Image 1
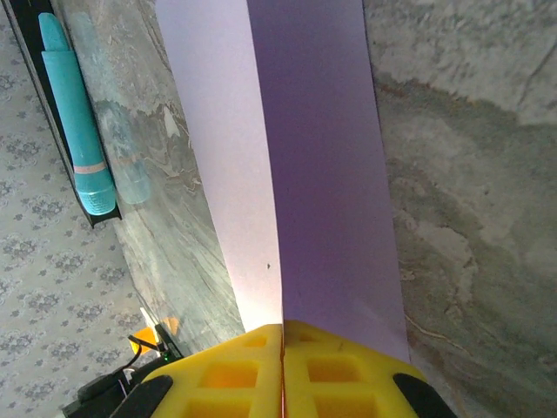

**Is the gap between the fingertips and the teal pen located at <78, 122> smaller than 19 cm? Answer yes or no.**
No

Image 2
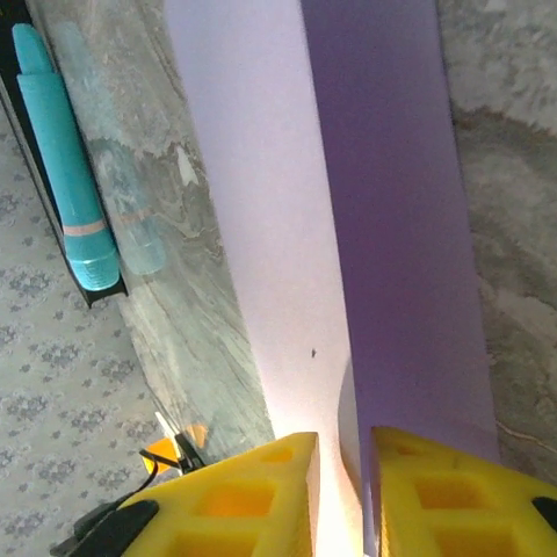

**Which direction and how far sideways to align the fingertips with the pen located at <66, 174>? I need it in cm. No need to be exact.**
It comes to 25 cm to the left.

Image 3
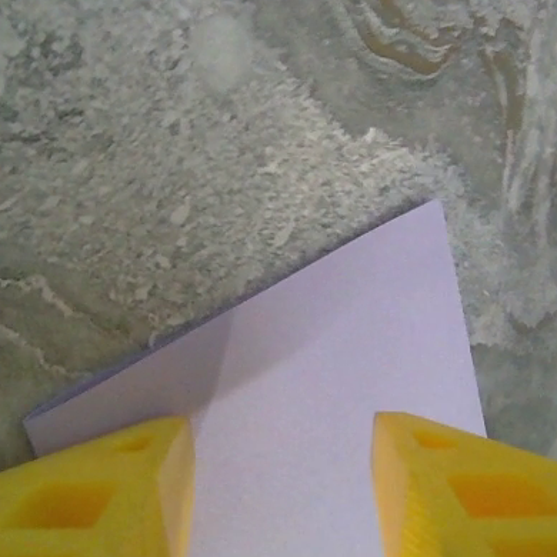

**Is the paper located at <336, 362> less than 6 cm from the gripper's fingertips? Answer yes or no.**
Yes

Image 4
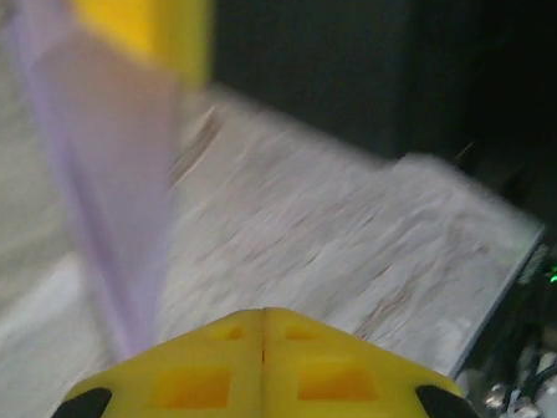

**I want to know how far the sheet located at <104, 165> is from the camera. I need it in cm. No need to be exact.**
Roughly 11 cm.

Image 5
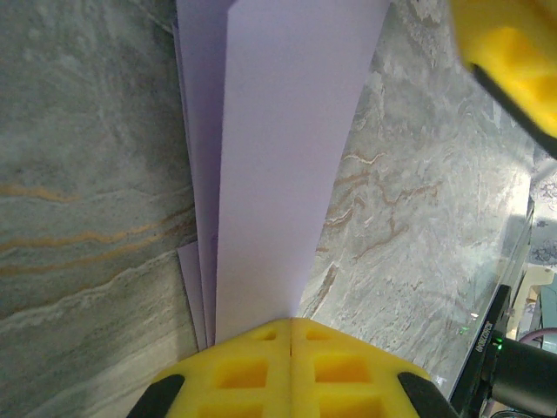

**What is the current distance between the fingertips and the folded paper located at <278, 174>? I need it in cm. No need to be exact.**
It's 4 cm.

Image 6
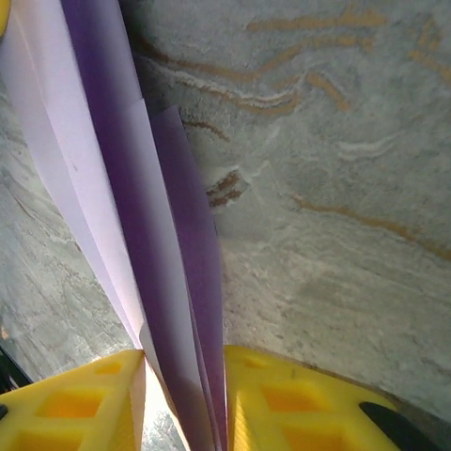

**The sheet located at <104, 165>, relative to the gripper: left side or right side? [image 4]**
Left, that's it.

